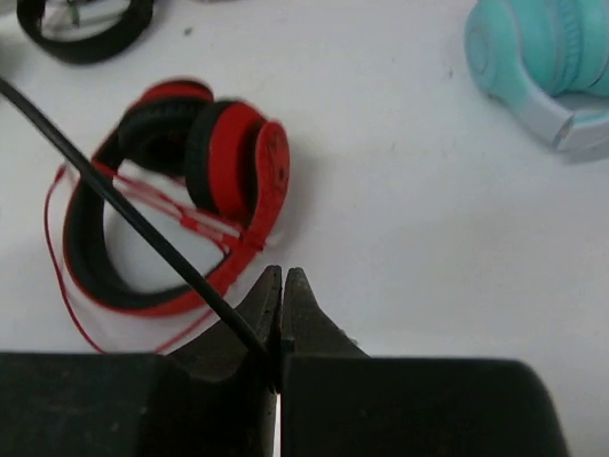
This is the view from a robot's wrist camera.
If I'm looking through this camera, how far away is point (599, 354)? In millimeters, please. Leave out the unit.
261

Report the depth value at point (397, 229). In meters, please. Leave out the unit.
0.323

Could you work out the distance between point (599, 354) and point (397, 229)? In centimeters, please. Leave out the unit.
14.2

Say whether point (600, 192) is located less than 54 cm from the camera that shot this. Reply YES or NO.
YES

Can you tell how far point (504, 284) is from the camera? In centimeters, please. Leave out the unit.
29.0

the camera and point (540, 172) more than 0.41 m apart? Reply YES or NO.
NO

